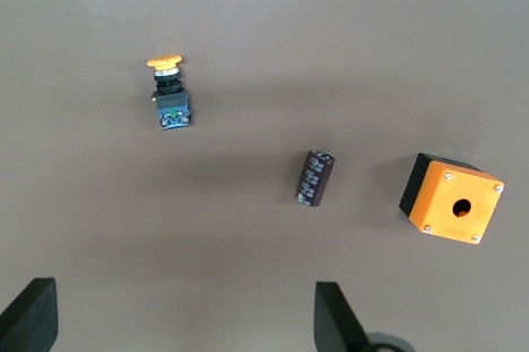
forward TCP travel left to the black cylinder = 0.35 m
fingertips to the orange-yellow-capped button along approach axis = 0.34 m
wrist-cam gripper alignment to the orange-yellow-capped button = left 0.04 m, up 0.06 m
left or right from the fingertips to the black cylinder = right
